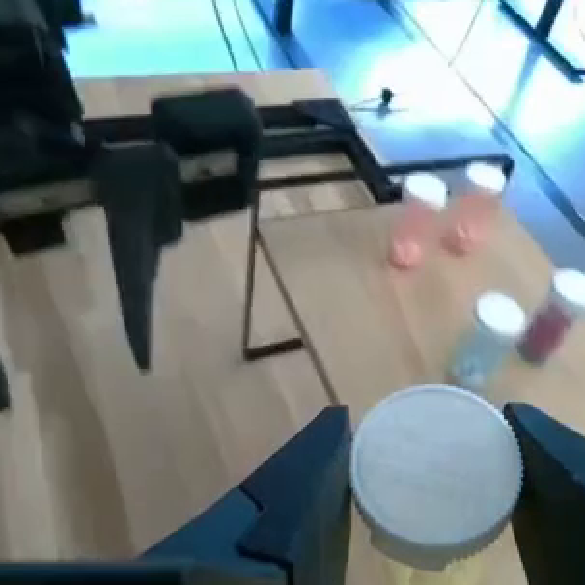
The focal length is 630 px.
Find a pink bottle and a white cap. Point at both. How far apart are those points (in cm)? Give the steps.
Pink bottle: pixel (425, 188), depth ≈ 38.2 cm
White cap: pixel (433, 450), depth ≈ 9.3 cm
Difference in the image plane ≈ 10.3 cm
Depth difference = 38.2 - 9.3 = 28.9 cm
Distance = √(difference in the image plane² + depth difference²) = √(10.3² + 28.9²) = 30.7 cm
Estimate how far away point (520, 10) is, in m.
3.19
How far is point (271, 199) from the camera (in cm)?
65.8
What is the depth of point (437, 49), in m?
2.80
